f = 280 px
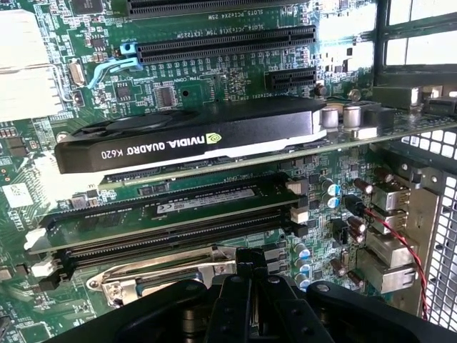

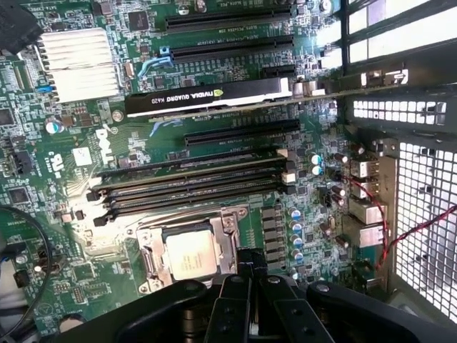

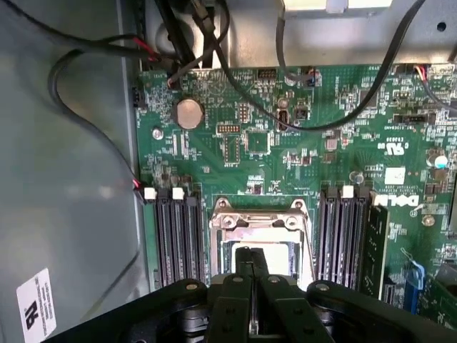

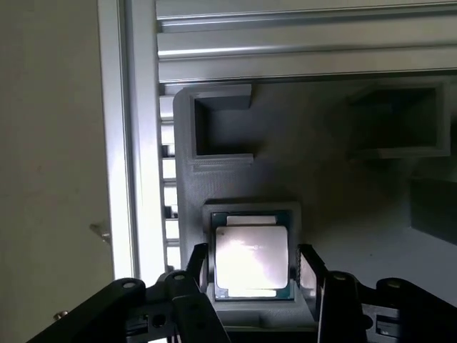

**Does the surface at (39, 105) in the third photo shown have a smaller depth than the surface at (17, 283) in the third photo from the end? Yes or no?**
yes

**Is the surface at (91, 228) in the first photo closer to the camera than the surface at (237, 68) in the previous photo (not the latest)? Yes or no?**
yes

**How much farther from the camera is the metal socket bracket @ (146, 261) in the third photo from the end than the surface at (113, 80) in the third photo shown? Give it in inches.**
2.2 in

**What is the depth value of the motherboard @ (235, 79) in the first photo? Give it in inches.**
6.0 in

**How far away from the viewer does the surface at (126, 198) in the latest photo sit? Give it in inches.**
7.3 in

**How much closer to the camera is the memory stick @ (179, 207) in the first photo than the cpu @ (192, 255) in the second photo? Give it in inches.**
3.3 in

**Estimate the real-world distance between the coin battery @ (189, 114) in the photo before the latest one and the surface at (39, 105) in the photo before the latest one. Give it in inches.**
3.8 in

